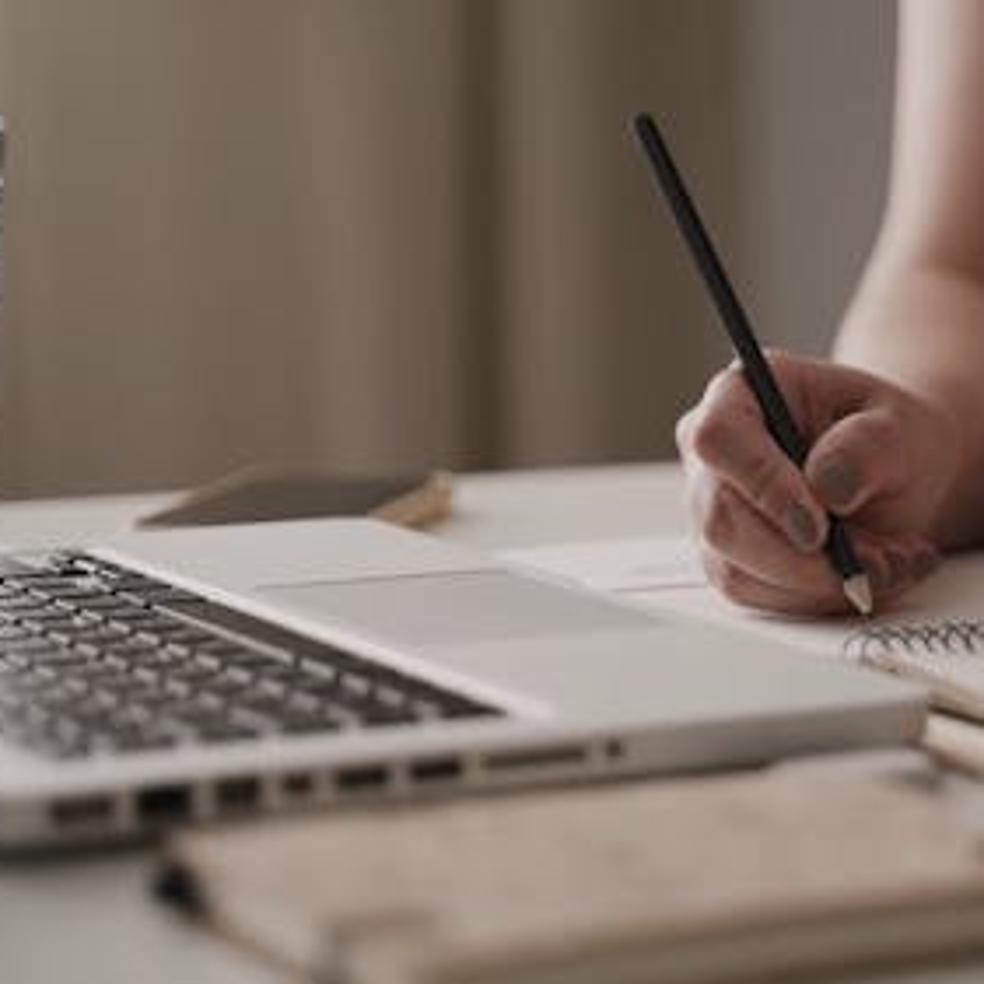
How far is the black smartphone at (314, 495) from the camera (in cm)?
162.6
